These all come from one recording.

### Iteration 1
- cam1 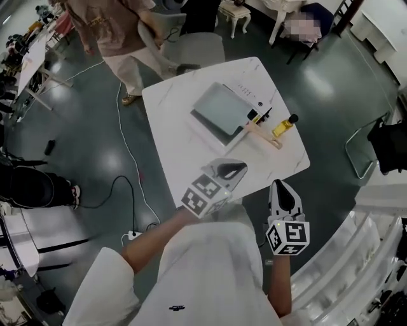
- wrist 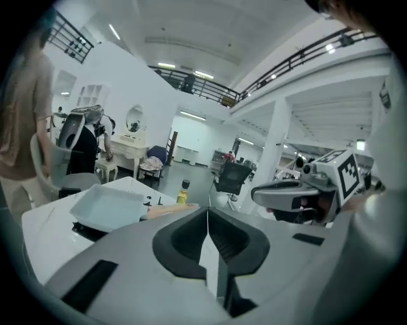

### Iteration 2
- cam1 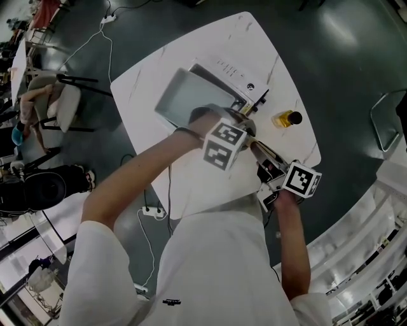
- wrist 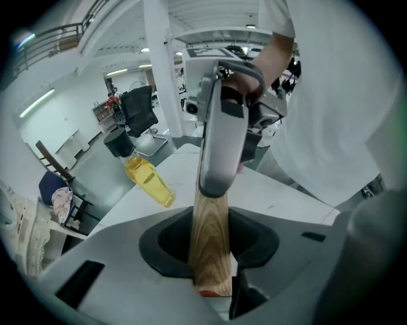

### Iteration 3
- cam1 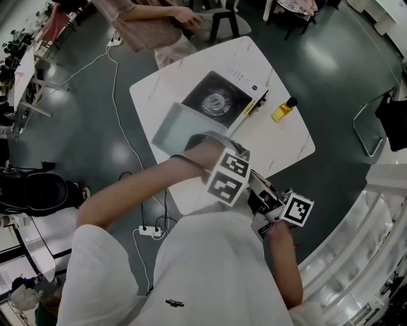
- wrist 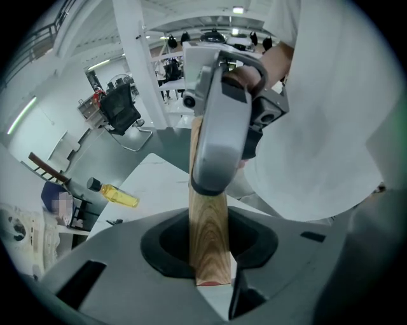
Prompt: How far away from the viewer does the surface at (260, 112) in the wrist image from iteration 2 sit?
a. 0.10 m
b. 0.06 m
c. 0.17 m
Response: a.

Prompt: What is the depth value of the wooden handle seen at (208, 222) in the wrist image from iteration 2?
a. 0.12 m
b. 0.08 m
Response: b.

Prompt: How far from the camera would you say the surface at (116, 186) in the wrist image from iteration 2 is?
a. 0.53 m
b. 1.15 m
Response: b.

